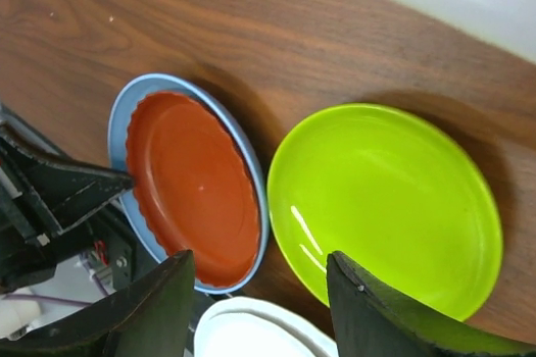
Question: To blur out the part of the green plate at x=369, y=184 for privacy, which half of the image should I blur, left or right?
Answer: right

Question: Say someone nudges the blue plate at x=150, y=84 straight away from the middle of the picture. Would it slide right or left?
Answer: left

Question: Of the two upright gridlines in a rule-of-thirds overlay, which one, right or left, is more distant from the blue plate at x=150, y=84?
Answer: right

